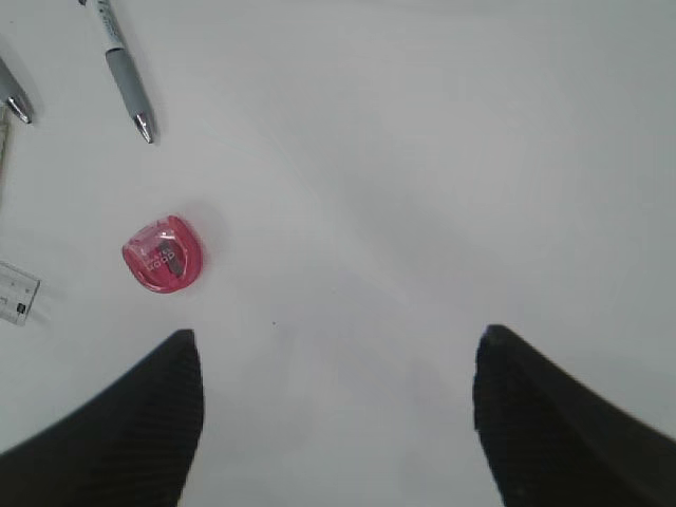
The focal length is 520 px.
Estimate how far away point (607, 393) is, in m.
0.30
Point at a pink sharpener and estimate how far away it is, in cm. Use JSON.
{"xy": [164, 255], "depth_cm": 29.1}
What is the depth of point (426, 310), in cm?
30.1
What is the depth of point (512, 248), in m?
0.30
